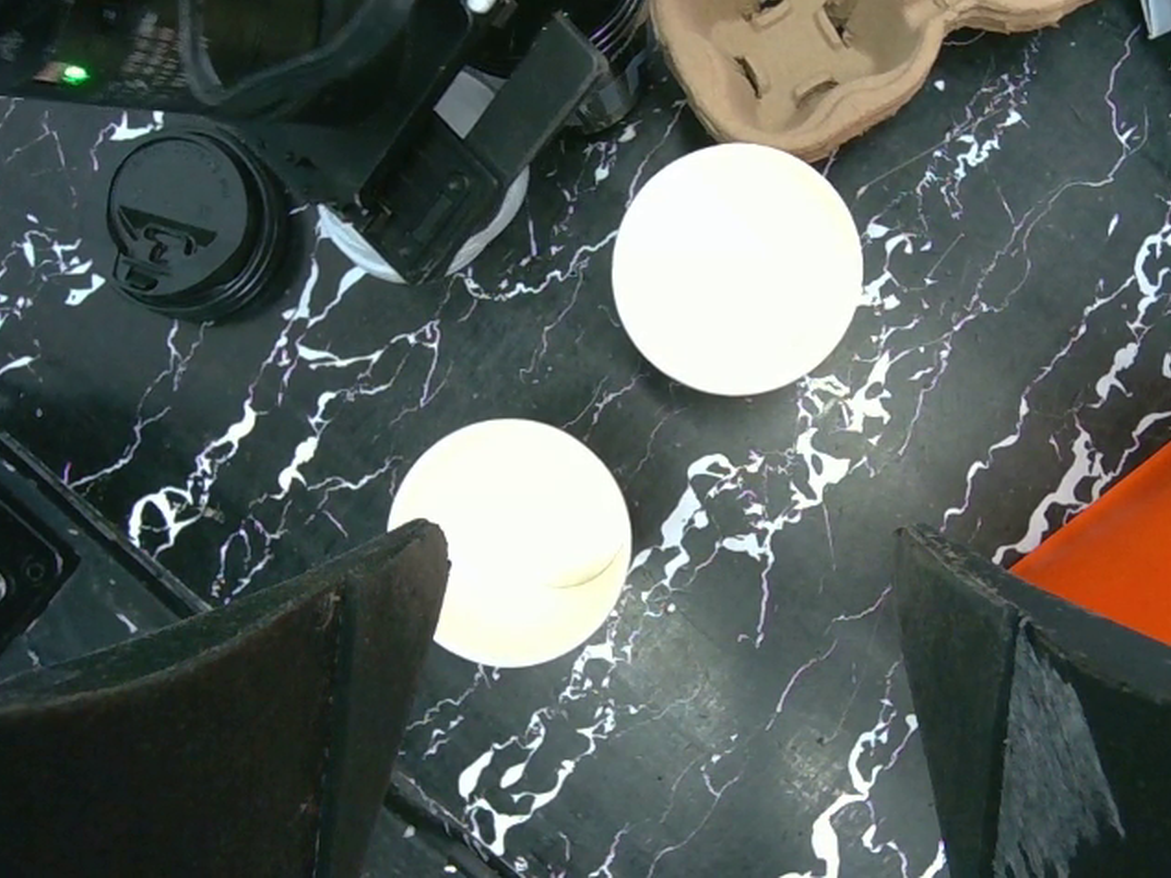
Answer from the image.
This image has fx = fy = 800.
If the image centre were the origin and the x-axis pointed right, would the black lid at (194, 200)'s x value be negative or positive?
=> negative
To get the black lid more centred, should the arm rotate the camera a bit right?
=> no
